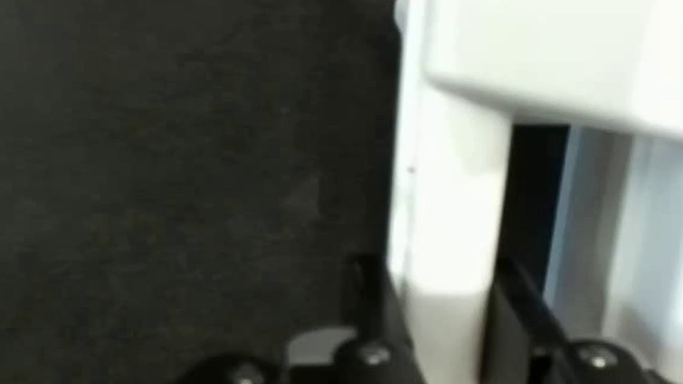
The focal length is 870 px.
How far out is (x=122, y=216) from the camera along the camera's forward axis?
198mm

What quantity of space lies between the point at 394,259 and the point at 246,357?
4.4 centimetres

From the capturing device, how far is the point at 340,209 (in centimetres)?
20.3

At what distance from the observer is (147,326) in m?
0.21

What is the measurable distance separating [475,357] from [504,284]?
15 mm

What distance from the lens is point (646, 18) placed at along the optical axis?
134 mm

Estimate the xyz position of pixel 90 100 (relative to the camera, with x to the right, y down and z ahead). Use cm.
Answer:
(-5.5, -2.0, 18.8)

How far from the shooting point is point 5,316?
203 millimetres

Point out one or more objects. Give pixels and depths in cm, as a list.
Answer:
- white handle bar (460,189): 14.8 cm

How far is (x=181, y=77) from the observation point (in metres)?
0.19

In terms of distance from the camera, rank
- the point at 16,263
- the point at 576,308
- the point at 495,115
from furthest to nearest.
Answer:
the point at 16,263, the point at 576,308, the point at 495,115

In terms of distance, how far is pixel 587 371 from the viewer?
0.12 metres

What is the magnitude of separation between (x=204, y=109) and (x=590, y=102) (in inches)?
3.43

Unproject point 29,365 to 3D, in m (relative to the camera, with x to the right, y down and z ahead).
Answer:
(-0.077, 0.043, 0.208)

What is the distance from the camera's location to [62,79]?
18.6 cm

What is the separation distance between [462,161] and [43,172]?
0.10 m

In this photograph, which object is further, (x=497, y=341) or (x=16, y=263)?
(x=16, y=263)

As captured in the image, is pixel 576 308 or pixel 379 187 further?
pixel 379 187
